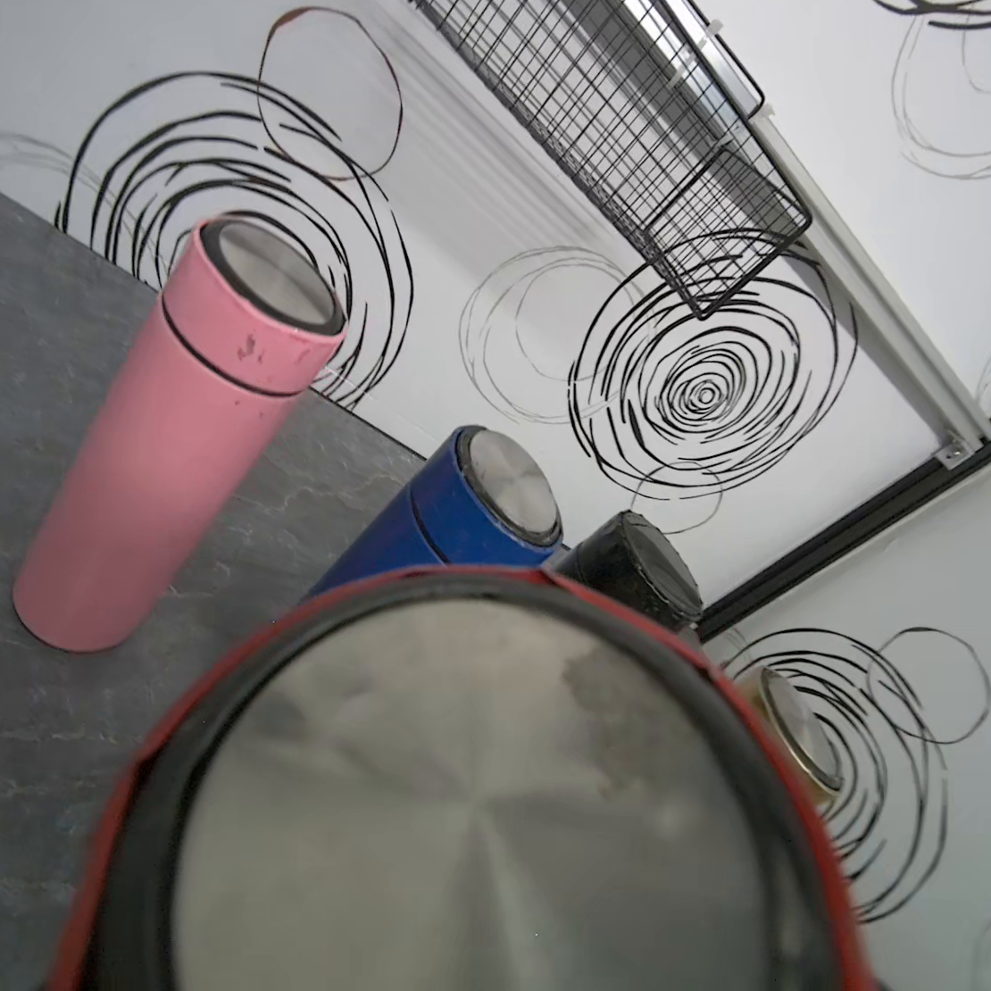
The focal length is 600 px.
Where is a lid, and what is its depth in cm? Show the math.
Pixel: (502, 471)
Edges: (468, 434), (556, 536)
Apparent size = √((556 - 468)² + (536 - 434)²) = 135 px
Physical size ≈ 5.5 cm
Distance from the camera = focal length × physical size / apparent size = 600 × 5.5 / 135 = 24.4 cm
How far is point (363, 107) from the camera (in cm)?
50.5
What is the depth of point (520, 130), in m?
0.524
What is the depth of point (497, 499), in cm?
23.9
